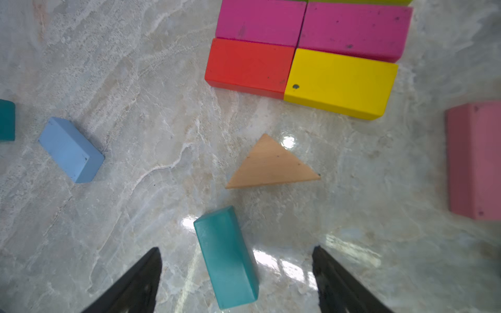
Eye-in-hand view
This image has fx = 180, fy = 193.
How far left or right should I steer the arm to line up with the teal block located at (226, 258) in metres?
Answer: 0.010 m to the left
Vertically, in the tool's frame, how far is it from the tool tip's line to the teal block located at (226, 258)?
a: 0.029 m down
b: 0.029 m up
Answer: a
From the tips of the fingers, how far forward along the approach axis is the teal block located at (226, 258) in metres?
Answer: 0.020 m
